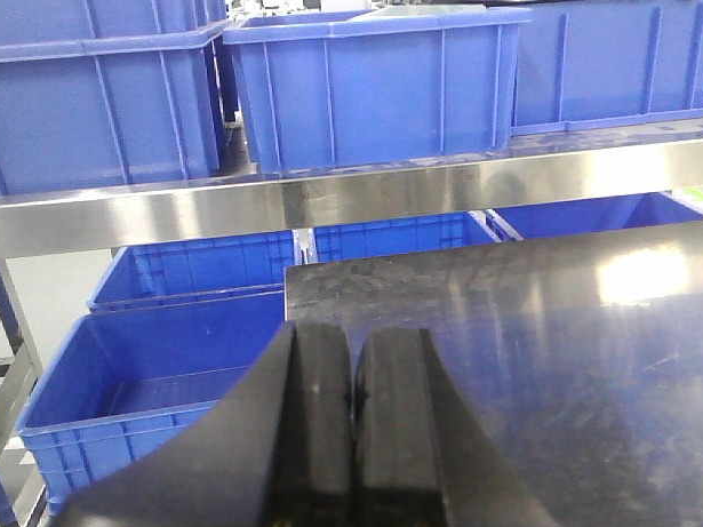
camera to the spot at (601, 73) distance pls
I need it in millimeters.
788
Is the spot at (436, 21) at a shallower depth than the spot at (125, 304)? Write 1 for yes and 0 for no.
1
What distance is there between the spot at (436, 21) and the spot at (577, 495)? I need it in millimeters.
494
Which is nearer in depth, the spot at (577, 495) or the spot at (485, 324)?
spot at (577, 495)
How much depth separates the spot at (581, 472) from the spot at (144, 77)? I need it in millimeters.
236
